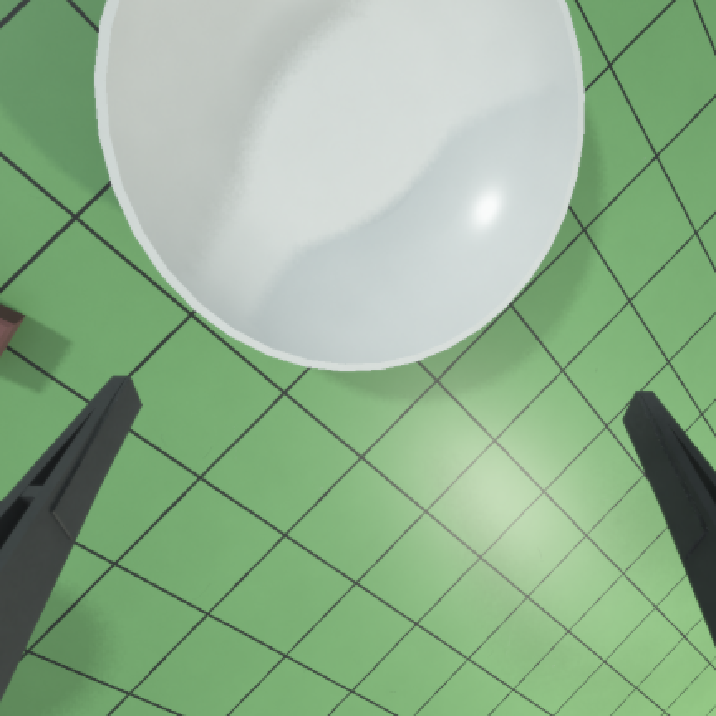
1. I need the approach-axis distance from the fingertips to the bowl at column 340, row 113. I need it in centimetres. A rough figure will do. Use a full sentence.
The along-axis distance from the fingertips to the bowl at column 340, row 113 works out to 15 centimetres.
2. From the jaws, how far left or right is the bowl at column 340, row 113? I need it in centimetres. A rough figure will do. Use a full sentence.
The left/right gap between the gripper fingers and the bowl at column 340, row 113 measures 2 centimetres to the left.
3. What's the distance from my viewpoint to the spot at pixel column 683, row 617? I need it in centimetres. A rough figure will do. Use a full sentence.
The range from the camera to the spot at pixel column 683, row 617 is 41 centimetres.
